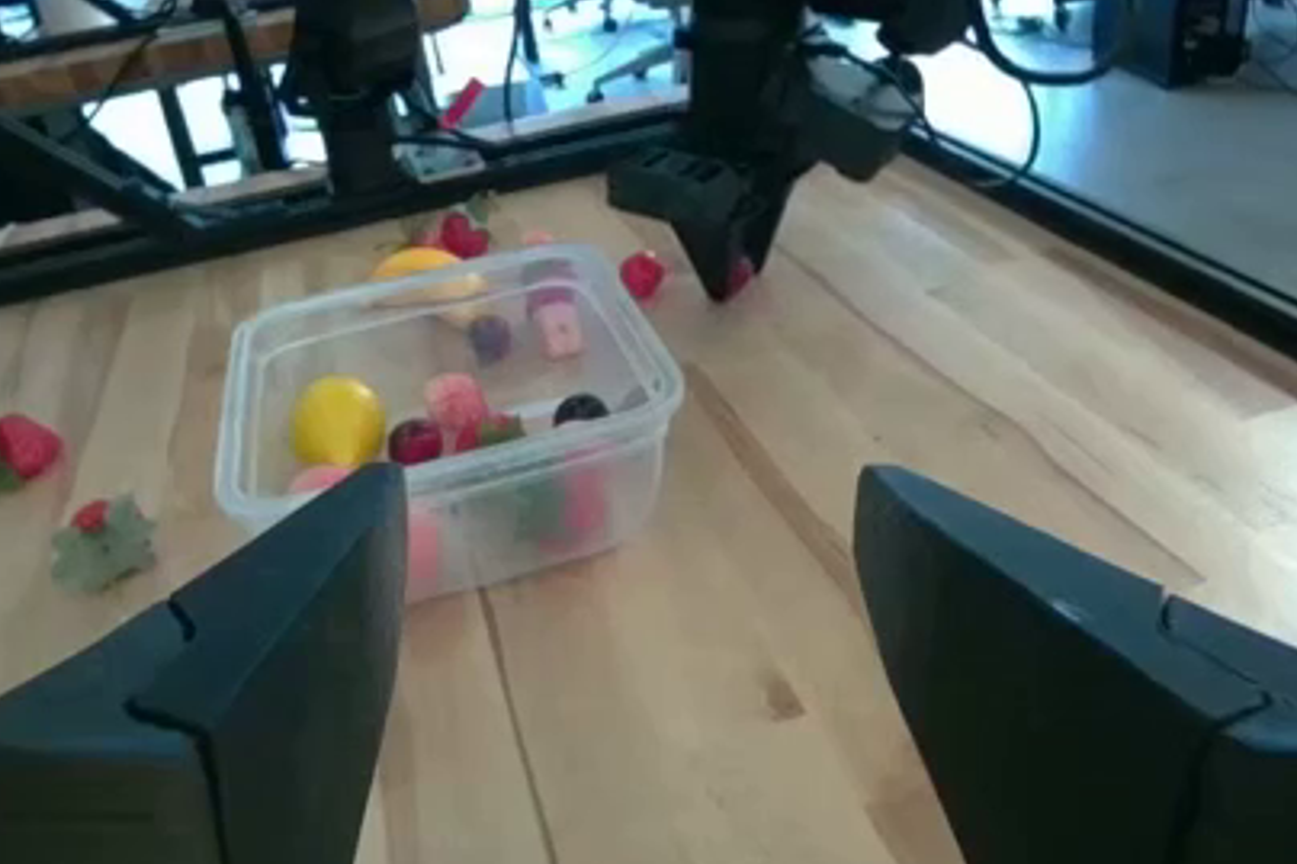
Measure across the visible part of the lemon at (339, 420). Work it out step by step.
Real size ≈ 3.7 cm
Edges: (293, 420), (383, 420)
Apparent size = 383 − 293 = 90 px
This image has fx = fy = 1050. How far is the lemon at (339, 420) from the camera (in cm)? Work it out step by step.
Distance from the camera = focal length × real size / apparent size = 1050 × 3.7 / 90 = 43.2 cm
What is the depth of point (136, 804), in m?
0.05
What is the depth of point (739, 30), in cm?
47.8
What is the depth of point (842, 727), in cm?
30.9
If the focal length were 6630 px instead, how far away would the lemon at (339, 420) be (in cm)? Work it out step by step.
Distance from the camera = focal length × real size / apparent size = 6630 × 3.7 / 90 = 272.6 cm
